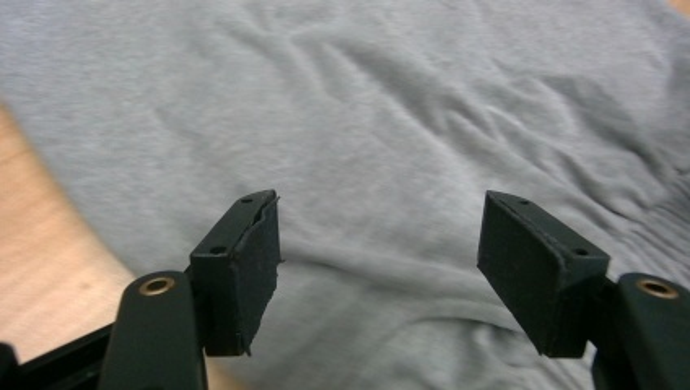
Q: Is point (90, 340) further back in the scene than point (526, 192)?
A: nope
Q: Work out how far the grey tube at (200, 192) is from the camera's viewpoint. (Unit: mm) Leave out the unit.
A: can't see any grey tube
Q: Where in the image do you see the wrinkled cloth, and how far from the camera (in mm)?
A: (391, 98), 200 millimetres
